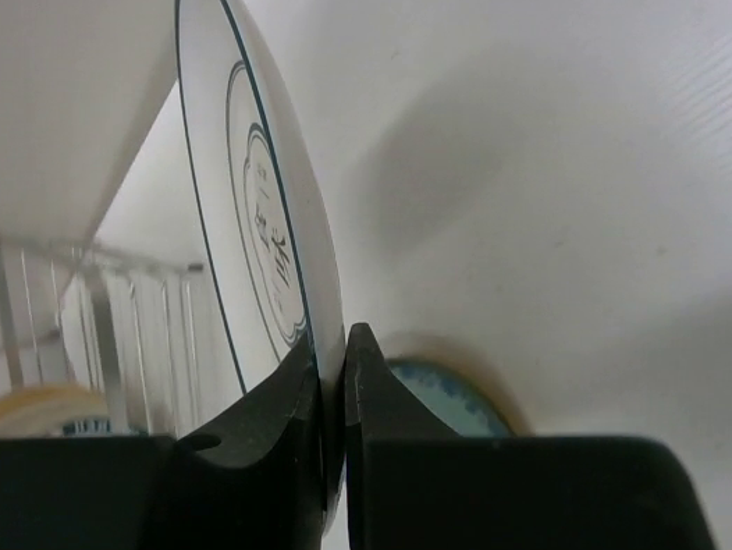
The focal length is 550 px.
Q: I want to know how far point (546, 322) is from the camera. (in centimetres) Just the number.
A: 28.4
Q: What's the range from the camera to point (362, 305)? (in centimetres) Just the number.
A: 37.5
Q: What distance separates point (6, 106) from the camera? (in centimetres) Just the number.
A: 43.5
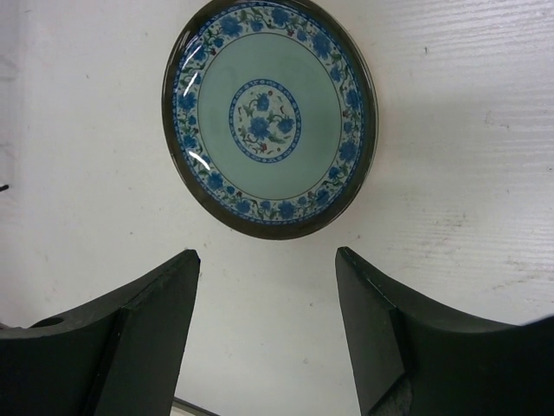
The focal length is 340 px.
Q: I want to know how far point (383, 248) is from the camera. (in centimetres) Just the number.
A: 22.4
Q: What's the range from the camera to point (3, 120)? (in centimetres) Just the number.
A: 36.5
Q: What distance separates point (541, 200) from the camera? (in centimetres) Just the number.
A: 17.5
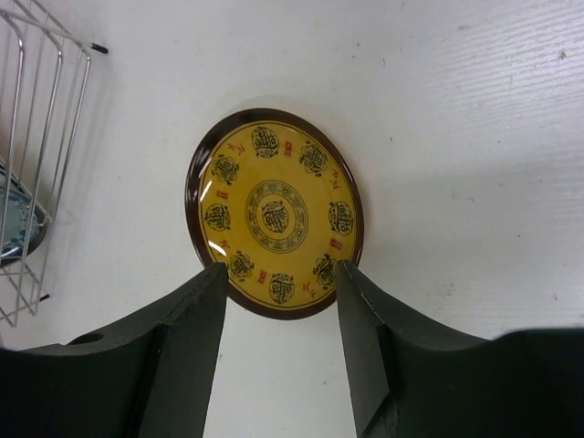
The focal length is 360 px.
Q: I want to know how far point (72, 185) is from the camera. (in centimetres) Just the number.
A: 41.0
Q: What's the range from the camera to point (547, 31)? (in centimetres) Just the number.
A: 17.0
Q: What distance separates point (149, 220) from the camera? (in centimetres) Just the number.
A: 35.3
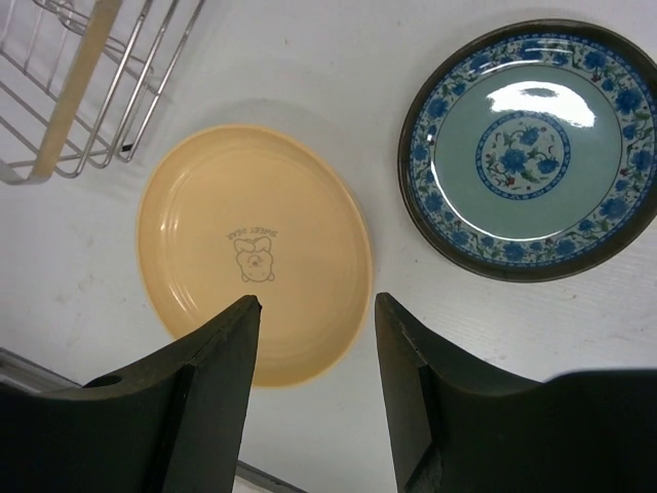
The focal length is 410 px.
Q: I want to know how far point (63, 45) is from the camera. (in centimetres) Just the number.
A: 34.8
Q: What's the range from the camera to point (404, 68)? (in centimetres) Just the number.
A: 26.7
Q: What distance separates point (525, 344) from the camera? (in centimetres) Just the number.
A: 27.6
